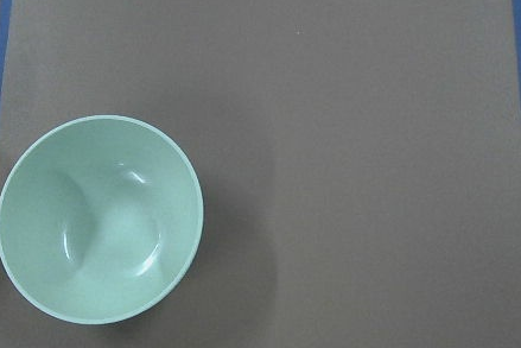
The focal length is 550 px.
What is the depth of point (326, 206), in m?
0.391
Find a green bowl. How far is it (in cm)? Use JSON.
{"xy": [99, 225], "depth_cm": 39.7}
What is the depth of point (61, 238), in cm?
39.0
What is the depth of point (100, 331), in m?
0.390
